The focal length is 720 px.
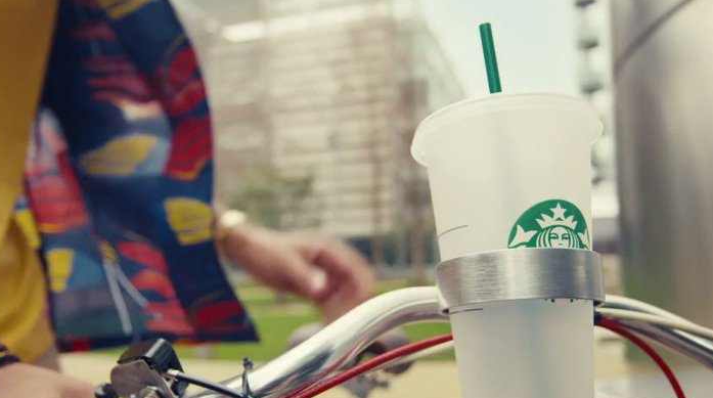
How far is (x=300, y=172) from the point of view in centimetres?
2325

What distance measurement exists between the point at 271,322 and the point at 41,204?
577 inches

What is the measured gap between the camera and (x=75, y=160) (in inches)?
51.7

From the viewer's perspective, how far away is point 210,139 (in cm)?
122

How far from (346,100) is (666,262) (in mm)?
21978

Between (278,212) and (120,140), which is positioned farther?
(278,212)

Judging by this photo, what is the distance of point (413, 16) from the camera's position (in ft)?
77.1

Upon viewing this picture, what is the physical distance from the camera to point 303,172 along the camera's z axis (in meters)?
23.3

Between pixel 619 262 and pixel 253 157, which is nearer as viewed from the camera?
pixel 619 262

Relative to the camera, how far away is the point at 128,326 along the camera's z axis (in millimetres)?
1295

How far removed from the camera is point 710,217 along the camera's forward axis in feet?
5.30

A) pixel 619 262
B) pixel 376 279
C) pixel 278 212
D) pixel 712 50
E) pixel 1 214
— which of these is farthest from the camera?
pixel 278 212

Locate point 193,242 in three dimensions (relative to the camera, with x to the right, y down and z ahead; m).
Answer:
(-0.27, 0.07, 1.20)

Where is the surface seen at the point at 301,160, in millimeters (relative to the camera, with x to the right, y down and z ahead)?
(-1858, -1250, 23983)

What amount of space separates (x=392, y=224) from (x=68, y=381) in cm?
2250

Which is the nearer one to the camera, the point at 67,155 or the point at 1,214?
the point at 1,214

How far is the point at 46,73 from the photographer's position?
4.17ft

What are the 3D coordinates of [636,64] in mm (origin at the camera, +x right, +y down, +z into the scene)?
(753, -358, 1969)

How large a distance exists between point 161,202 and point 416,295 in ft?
2.65

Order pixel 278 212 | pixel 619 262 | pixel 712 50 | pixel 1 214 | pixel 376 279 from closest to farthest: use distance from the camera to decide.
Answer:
1. pixel 1 214
2. pixel 376 279
3. pixel 712 50
4. pixel 619 262
5. pixel 278 212

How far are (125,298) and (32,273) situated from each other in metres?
0.23

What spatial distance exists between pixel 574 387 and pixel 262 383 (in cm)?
21

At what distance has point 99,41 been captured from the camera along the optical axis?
1243 millimetres
